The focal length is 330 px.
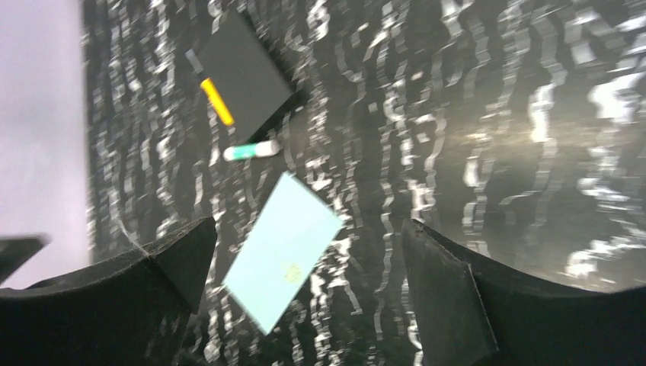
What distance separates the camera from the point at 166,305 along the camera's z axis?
0.329 feet

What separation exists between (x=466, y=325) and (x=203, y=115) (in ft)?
1.700

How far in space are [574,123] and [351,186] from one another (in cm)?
23.2

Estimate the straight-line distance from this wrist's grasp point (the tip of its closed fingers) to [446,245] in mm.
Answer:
65

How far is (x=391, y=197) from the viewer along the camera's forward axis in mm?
385

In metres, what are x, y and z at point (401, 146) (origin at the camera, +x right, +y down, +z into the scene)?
(0.088, -0.046, 0.376)

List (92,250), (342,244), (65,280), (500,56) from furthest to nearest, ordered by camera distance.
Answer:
1. (92,250)
2. (342,244)
3. (500,56)
4. (65,280)

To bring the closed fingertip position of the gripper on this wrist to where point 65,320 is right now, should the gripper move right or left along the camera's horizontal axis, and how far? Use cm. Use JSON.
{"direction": "left", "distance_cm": 4.0}

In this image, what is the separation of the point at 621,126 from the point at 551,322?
327mm

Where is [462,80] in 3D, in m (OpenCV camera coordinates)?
(0.144, -0.110, 0.341)

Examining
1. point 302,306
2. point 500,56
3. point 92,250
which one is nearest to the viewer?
point 500,56

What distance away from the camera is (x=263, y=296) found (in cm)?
48.7

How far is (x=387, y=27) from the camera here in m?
0.375

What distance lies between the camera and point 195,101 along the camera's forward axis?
0.530 meters

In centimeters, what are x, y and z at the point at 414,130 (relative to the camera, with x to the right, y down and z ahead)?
(10.1, -6.3, 36.7)

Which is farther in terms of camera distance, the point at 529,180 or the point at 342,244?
the point at 342,244

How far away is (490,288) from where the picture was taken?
0.071m

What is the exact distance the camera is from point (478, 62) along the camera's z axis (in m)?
0.333

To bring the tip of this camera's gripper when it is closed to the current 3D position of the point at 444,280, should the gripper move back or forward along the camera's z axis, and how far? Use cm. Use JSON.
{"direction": "back", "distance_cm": 5.3}

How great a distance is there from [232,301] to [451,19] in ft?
1.594

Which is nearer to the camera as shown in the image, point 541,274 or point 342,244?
point 541,274

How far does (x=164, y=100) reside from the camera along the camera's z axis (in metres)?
0.565

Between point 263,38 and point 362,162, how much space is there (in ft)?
0.748

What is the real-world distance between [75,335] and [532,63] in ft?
1.241

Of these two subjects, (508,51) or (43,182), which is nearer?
(508,51)

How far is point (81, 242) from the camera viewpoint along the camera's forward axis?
0.724m

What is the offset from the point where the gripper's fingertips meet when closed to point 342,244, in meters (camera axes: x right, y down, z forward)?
(0.032, 0.056, 0.271)
